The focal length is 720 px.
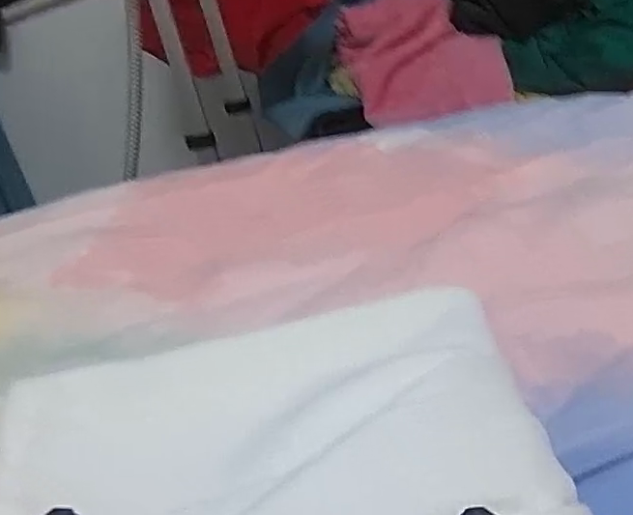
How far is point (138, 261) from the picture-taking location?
1.810 ft

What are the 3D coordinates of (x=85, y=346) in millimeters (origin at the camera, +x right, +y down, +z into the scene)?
(-156, 58, 466)

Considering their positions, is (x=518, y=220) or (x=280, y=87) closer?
(x=518, y=220)

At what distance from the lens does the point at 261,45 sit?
1.344 metres

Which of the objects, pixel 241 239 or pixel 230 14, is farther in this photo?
pixel 230 14

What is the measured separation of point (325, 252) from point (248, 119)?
930 mm

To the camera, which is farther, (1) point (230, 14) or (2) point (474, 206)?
(1) point (230, 14)

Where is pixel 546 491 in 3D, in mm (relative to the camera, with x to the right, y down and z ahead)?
(80, 78, 228)

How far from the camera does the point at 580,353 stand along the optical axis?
34.9cm

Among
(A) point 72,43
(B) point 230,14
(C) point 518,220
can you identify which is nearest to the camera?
(C) point 518,220

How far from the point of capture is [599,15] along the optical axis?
3.706 ft

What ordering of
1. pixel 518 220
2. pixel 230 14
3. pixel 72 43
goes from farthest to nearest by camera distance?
pixel 72 43
pixel 230 14
pixel 518 220

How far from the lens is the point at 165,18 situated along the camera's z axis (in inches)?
44.86

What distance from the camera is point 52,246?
2.002ft

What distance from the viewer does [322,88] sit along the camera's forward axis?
1410 millimetres

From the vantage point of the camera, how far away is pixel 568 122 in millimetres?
591

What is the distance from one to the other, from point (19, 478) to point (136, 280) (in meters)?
0.243

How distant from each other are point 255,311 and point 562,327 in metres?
0.190

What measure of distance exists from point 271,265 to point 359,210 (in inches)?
3.21

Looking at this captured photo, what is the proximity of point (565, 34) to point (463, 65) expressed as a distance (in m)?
0.189

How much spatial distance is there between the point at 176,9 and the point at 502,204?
102.6 centimetres

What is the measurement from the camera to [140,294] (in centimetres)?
50.9

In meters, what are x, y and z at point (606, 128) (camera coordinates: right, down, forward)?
(0.244, -0.114, 0.569)
